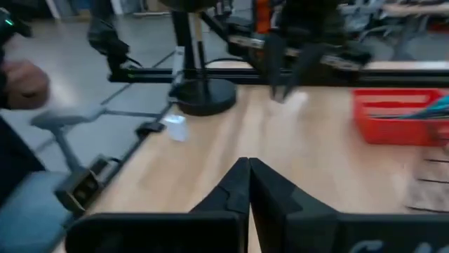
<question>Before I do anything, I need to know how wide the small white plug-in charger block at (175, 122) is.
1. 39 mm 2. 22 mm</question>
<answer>1.</answer>
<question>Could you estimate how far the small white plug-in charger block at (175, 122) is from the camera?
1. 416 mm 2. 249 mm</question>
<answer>1.</answer>
